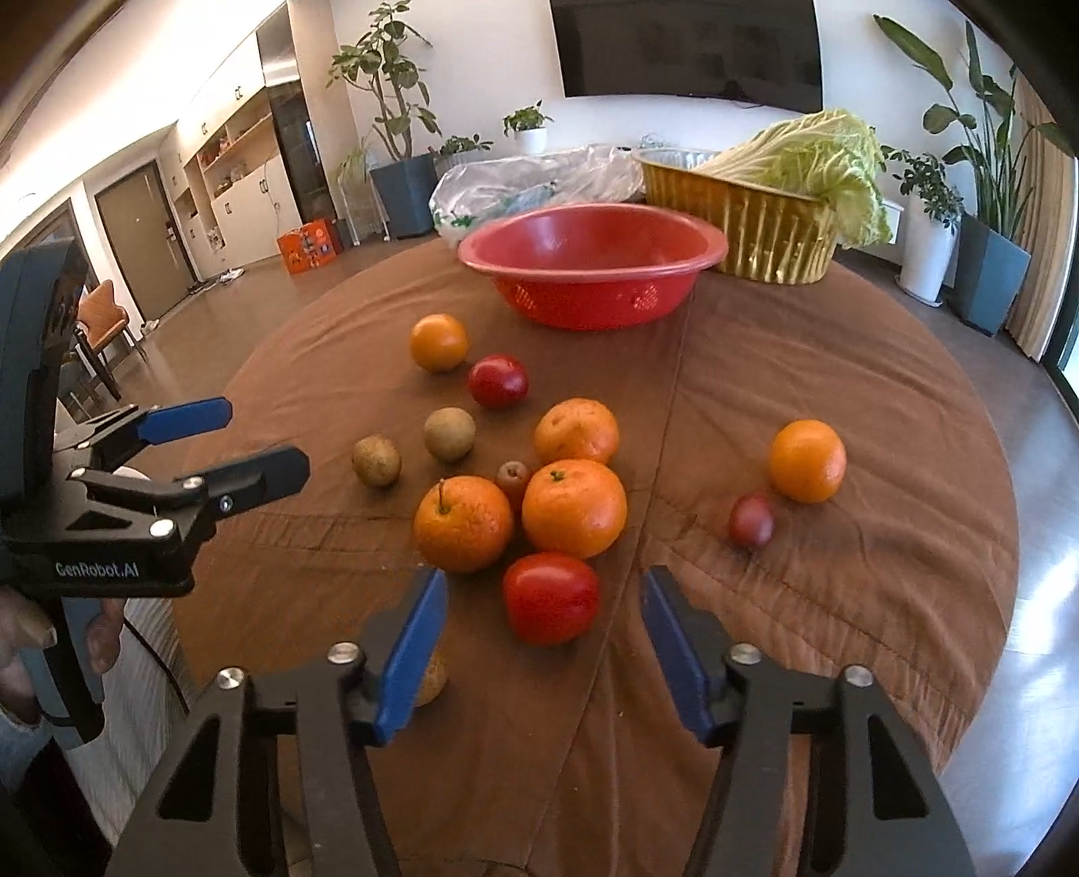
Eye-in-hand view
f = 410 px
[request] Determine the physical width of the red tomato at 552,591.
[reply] 30 millimetres.
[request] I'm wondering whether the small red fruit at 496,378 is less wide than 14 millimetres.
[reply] No.
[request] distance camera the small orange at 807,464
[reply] 143 millimetres.
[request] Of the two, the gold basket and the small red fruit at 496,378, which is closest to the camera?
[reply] The small red fruit.
